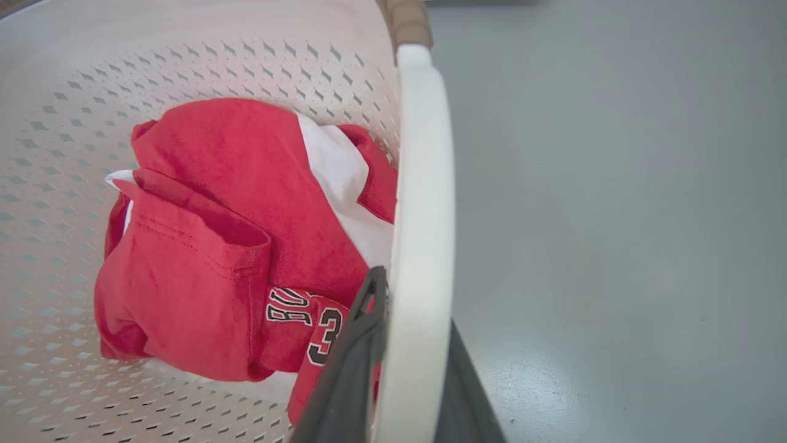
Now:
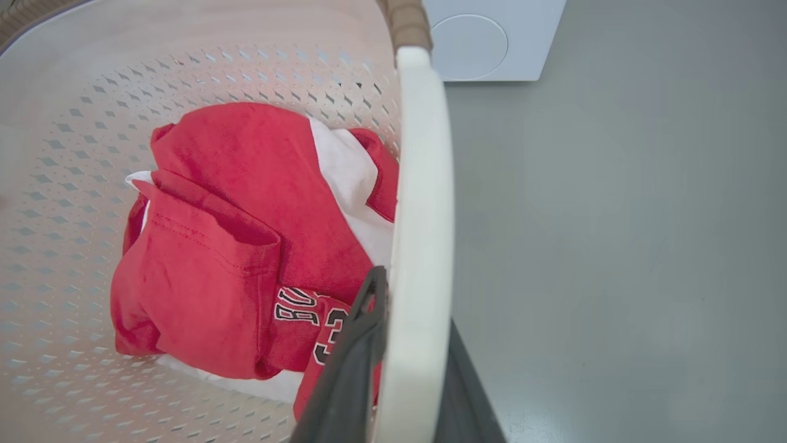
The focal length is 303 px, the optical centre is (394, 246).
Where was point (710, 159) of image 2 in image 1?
[717, 71]
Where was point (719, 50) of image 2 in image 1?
out of view
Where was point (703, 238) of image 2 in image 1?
[705, 151]
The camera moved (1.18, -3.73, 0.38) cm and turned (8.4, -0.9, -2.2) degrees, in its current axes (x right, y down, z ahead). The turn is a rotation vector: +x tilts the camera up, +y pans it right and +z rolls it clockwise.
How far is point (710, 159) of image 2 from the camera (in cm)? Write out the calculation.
Same point in image 1: (717, 71)
Lens distortion: too large to triangulate
Depth by eye ≈ 35.1 cm
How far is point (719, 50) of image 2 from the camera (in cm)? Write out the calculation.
Same point in image 1: out of view, so can't triangulate
Depth by eye ≈ 37.1 cm
